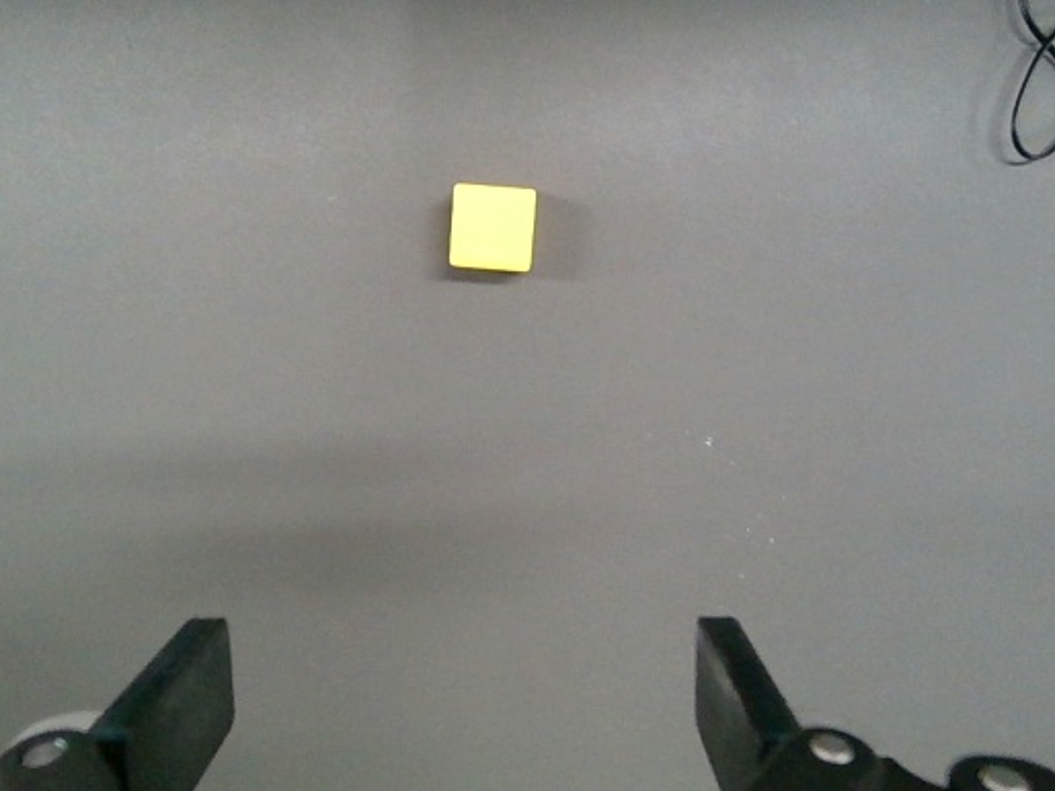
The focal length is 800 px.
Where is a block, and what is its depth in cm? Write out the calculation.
Pixel: (491, 233)
Endpoints: (489, 270), (496, 186)
Span in the image = √((496 - 489)² + (270 - 186)²) = 84 px
Physical span ≈ 5.1 cm
Distance = focal length · physical span / span in the image = 800 · 5.1 / 84 = 48.6 cm
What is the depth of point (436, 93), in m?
0.521
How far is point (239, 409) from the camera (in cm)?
56.7
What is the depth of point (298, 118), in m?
0.528
